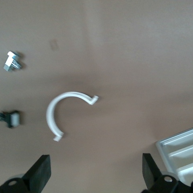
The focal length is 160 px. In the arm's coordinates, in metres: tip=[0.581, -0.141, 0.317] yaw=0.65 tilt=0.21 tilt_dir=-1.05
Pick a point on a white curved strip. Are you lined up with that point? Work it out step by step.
White curved strip: pixel (50, 114)
Spot straight below the gripper: (106, 87)
Gap right in the image ~ -0.176 m
Gap up in the image ~ -0.081 m
Image right, in the arm's axes = (cos(yaw), sin(yaw)) = (cos(0.65), sin(0.65)) = (0.796, 0.605)
Image up, in the arm's axes = (-sin(yaw), cos(yaw)) = (-0.605, 0.796)
Move = gap right * image right + gap up * image up = -0.176 * (0.796, 0.605) + (-0.081) * (-0.605, 0.796) = (-0.091, -0.171) m
New position = tip + move = (0.581, -0.141) + (-0.091, -0.171) = (0.490, -0.312) m
Distance to move = sqrt((-0.091)**2 + (-0.171)**2) = 0.194 m
Lined up (within 0.02 m)? 0.194 >= 0.02, so no
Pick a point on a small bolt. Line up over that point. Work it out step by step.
Small bolt: pixel (12, 61)
Spot straight below the gripper: (106, 87)
Gap right in the image ~ -0.269 m
Gap up in the image ~ 0.084 m
Image right, in the arm's axes = (cos(yaw), sin(yaw)) = (cos(0.65), sin(0.65)) = (0.796, 0.605)
Image up, in the arm's axes = (-sin(yaw), cos(yaw)) = (-0.605, 0.796)
Move = gap right * image right + gap up * image up = -0.269 * (0.796, 0.605) + 0.084 * (-0.605, 0.796) = (-0.265, -0.096) m
New position = tip + move = (0.581, -0.141) + (-0.265, -0.096) = (0.316, -0.237) m
Distance to move = sqrt((-0.265)**2 + (-0.096)**2) = 0.282 m
Lined up to begin with (within 0.02 m)? 0.282 >= 0.02, so no
